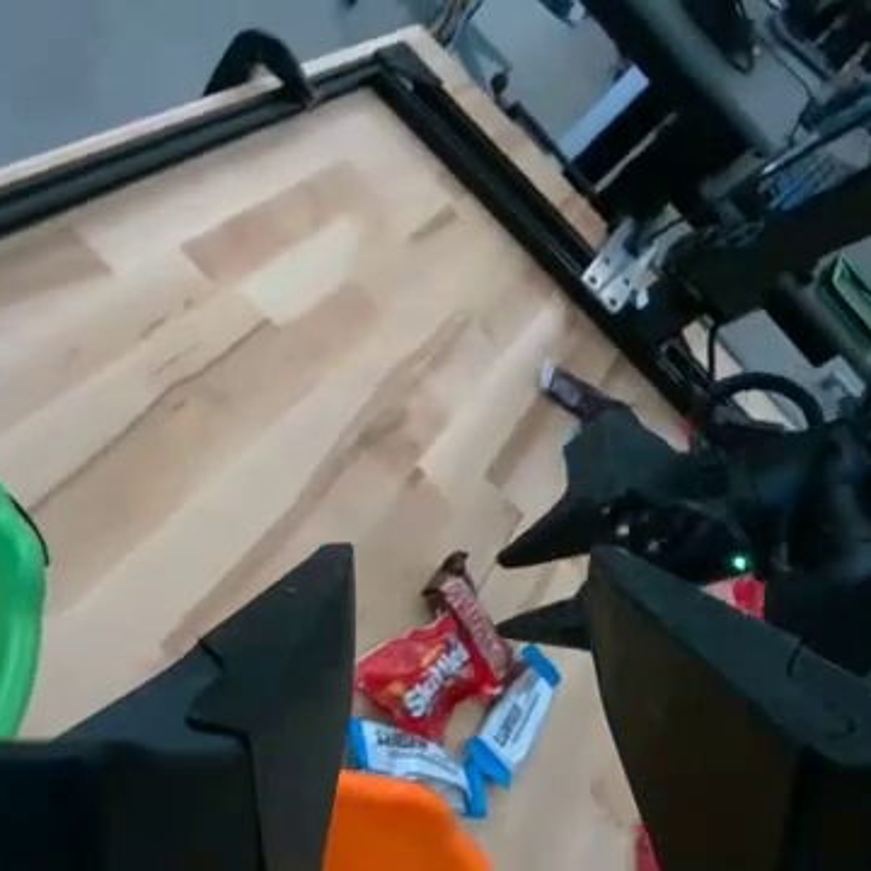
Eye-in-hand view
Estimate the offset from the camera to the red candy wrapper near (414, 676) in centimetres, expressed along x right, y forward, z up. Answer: [0.7, 44.9, -13.3]
